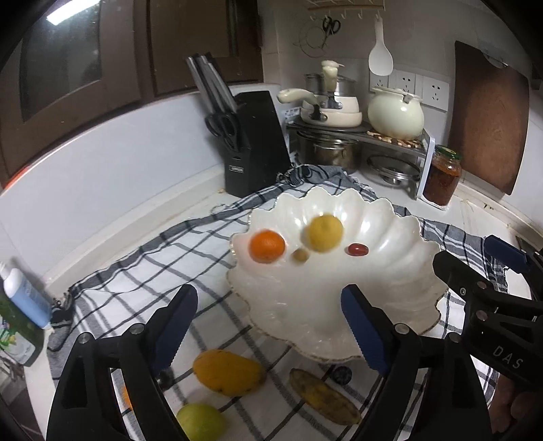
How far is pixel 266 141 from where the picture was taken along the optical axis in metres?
0.424

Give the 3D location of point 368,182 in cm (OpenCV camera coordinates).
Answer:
(27.1, -13.1, 51.6)

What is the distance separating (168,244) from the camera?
36.2 cm

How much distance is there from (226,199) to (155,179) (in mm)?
173

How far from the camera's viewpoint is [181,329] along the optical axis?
0.279 feet

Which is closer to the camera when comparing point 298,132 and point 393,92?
point 393,92

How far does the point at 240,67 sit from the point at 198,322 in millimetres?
641

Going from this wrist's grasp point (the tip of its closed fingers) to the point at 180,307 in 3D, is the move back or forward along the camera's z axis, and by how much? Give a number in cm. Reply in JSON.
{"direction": "back", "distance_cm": 4.2}

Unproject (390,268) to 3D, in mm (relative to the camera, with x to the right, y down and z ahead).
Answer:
(185, 58, 279)

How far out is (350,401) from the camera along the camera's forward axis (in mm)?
148

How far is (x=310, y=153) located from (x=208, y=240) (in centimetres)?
35.7

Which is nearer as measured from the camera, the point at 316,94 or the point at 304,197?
the point at 304,197

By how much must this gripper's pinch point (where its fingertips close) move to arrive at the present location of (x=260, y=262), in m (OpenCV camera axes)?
(-0.012, 0.008, 0.150)

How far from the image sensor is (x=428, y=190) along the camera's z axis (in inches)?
16.77

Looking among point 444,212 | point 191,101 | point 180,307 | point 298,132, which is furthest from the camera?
point 298,132

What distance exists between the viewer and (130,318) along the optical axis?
243mm

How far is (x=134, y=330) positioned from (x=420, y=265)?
32.5 cm

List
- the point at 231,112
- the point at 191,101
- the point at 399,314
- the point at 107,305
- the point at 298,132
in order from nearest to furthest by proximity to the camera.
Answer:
the point at 399,314 < the point at 107,305 < the point at 231,112 < the point at 191,101 < the point at 298,132

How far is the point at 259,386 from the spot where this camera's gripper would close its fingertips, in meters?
0.133

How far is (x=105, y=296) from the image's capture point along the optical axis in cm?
26.7

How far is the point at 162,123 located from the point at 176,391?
1.471 feet

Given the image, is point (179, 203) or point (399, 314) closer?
point (399, 314)

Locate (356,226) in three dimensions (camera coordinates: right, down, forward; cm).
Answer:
(15.1, -0.7, 33.9)

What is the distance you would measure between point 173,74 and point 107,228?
1.231 ft

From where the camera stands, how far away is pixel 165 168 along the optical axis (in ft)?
1.287

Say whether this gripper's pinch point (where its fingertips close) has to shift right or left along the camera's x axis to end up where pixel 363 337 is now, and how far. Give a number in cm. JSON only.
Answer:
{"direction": "right", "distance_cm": 4.3}

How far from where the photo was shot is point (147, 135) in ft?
1.077
